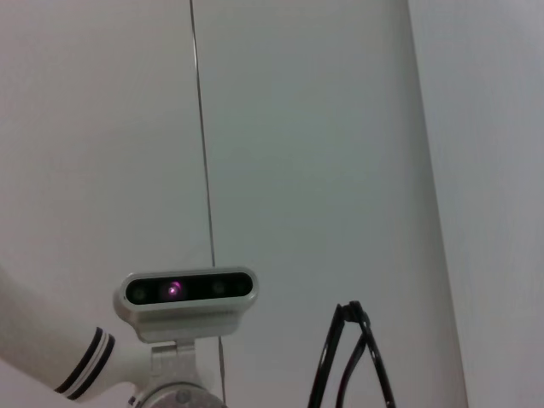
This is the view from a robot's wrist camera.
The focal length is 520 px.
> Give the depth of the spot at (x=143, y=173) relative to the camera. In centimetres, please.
roughly 78.7 cm
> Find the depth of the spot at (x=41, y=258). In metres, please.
roughly 0.744 m
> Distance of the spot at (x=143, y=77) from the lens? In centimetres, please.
roughly 79.5 cm
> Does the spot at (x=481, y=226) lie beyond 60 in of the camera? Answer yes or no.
no
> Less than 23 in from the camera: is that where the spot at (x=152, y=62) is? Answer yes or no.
no
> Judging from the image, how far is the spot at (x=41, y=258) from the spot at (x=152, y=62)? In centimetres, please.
roughly 33.1 cm
